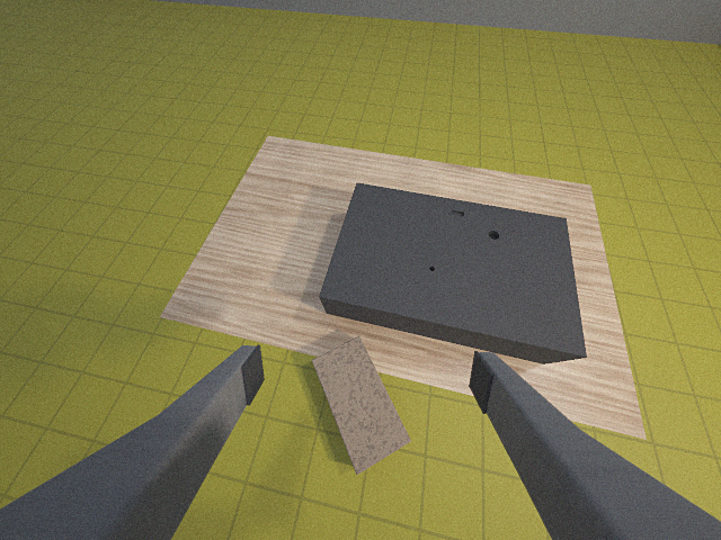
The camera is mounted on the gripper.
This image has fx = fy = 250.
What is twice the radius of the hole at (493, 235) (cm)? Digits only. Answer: 1.0
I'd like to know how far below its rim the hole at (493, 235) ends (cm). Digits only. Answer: 0.7
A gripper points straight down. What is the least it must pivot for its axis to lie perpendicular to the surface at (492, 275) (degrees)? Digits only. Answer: 0
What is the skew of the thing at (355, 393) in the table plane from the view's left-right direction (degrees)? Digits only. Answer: 63
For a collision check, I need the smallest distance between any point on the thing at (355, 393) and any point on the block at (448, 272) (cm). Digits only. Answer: 1.9
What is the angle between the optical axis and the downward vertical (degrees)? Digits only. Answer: 26
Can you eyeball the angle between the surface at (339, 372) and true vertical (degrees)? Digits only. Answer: 90
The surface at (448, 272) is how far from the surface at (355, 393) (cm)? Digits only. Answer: 13.4
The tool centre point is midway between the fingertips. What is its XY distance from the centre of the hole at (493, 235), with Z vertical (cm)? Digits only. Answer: 18.1
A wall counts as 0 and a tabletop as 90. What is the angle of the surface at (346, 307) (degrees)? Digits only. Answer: 1
